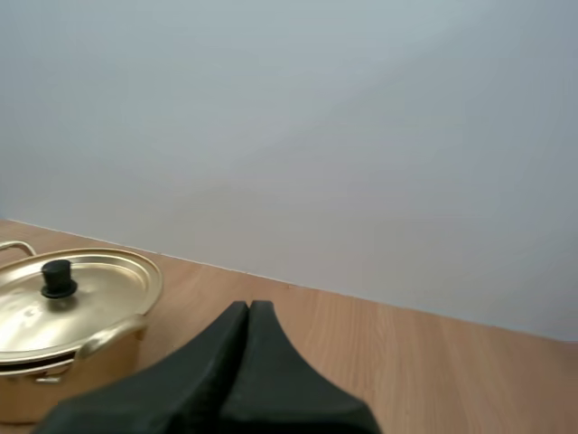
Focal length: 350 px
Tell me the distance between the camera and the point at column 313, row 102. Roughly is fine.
422 mm
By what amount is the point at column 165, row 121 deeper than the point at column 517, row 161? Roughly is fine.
81 mm
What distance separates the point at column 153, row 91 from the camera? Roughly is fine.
463 mm
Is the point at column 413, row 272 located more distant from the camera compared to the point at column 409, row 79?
Yes
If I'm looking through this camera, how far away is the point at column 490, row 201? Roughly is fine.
415 mm
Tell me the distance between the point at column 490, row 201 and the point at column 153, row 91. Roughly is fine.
449 mm
